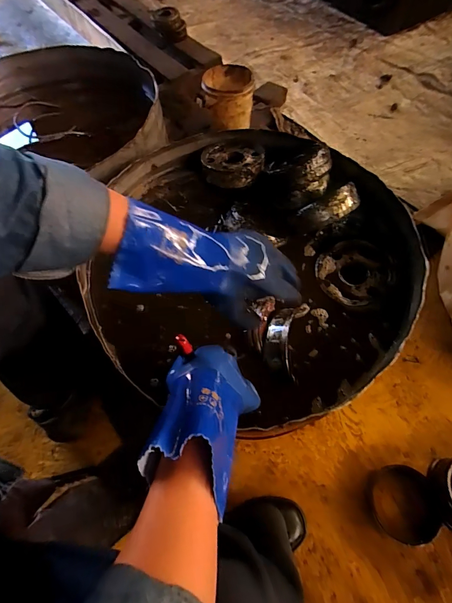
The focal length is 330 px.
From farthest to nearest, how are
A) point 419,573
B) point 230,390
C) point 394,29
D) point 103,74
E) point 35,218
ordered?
point 394,29 > point 103,74 > point 419,573 > point 230,390 > point 35,218

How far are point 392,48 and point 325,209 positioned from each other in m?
1.110

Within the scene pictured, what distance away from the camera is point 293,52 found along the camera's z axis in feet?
4.093

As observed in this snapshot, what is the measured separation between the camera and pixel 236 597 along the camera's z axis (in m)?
0.243

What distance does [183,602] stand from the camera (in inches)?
7.95

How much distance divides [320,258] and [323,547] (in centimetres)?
51.9

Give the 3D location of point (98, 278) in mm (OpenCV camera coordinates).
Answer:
(-207, -37, 534)

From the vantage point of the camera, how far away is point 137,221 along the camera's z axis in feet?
1.068

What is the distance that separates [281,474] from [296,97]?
116.9 cm

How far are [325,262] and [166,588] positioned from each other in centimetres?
47.1

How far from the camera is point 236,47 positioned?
4.122 feet

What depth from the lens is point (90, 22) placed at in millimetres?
1096

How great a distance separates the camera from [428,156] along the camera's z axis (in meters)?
1.021

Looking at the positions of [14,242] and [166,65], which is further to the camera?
[166,65]

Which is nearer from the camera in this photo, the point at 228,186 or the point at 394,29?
the point at 228,186

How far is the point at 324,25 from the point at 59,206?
1482 millimetres

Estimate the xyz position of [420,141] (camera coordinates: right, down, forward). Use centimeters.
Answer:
(62.4, -51.2, 105.3)

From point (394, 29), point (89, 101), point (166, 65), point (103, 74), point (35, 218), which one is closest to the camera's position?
point (35, 218)

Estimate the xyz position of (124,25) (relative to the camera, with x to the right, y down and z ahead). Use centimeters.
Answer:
(-38.0, -103.4, 122.9)

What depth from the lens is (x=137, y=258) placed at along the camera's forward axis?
13.33 inches

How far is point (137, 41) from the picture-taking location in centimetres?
117.5

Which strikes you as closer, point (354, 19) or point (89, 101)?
point (89, 101)

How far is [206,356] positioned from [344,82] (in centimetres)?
125.2
